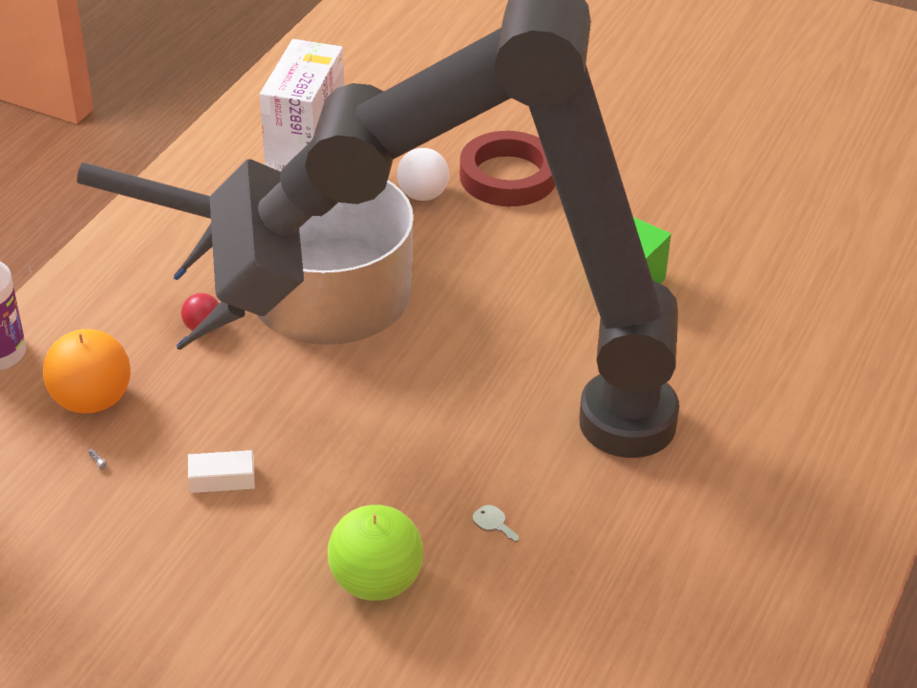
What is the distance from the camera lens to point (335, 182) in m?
1.405

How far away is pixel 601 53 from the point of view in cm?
207.6

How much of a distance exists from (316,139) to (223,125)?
1.938 feet

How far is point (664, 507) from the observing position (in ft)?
5.016

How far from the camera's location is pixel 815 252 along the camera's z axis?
180.0 centimetres

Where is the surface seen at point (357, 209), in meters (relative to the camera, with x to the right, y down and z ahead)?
(-0.105, -0.139, 1.769)

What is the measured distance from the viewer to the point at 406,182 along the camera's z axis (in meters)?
1.824

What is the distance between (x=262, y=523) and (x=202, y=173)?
52.5 centimetres

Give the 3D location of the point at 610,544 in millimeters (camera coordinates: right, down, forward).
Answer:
(134, 176, 1496)

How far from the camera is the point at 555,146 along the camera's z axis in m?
1.371

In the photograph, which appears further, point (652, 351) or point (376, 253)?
point (376, 253)

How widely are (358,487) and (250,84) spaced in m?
0.664

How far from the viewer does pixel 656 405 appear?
1.567m

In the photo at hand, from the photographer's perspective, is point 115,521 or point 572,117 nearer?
point 572,117

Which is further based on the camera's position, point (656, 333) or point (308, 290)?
point (308, 290)

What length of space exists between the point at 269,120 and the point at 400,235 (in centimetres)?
18.0

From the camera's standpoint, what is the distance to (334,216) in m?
1.779

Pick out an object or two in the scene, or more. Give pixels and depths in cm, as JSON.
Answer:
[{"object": "ball", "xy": [422, 174], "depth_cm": 181.5}]
